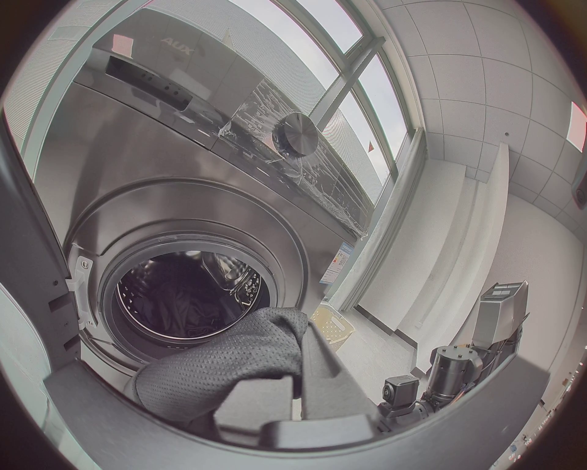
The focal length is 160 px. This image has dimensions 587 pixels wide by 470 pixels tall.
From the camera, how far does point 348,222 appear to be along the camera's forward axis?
1.047ft

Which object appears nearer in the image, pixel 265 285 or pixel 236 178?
pixel 236 178

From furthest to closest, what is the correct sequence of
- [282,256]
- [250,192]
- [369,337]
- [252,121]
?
[369,337] → [282,256] → [250,192] → [252,121]

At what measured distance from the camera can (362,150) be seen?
1437 mm

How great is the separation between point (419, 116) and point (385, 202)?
55.51 inches

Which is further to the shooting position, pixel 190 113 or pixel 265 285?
pixel 265 285

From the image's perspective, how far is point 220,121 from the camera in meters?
0.14

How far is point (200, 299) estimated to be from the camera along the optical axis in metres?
0.37

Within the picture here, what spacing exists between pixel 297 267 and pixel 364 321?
2191 millimetres

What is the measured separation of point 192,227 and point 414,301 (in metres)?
2.57

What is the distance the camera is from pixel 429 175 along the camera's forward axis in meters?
2.02

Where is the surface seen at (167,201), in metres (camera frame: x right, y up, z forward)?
(-0.142, 0.038, 0.147)

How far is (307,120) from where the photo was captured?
0.18m

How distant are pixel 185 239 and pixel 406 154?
2632mm

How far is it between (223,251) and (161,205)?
0.10m

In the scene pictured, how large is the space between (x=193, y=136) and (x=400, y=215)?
2.42 metres

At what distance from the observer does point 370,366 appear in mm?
987

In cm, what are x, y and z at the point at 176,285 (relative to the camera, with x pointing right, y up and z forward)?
(-30.2, -13.3, 34.2)

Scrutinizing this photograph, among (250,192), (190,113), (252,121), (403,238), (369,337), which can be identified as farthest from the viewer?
(403,238)

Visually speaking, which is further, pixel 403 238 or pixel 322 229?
pixel 403 238

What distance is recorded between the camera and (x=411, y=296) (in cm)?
179.8

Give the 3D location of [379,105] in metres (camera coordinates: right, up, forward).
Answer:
(0.945, 1.410, 1.296)

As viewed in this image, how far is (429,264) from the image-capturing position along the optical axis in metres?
1.76
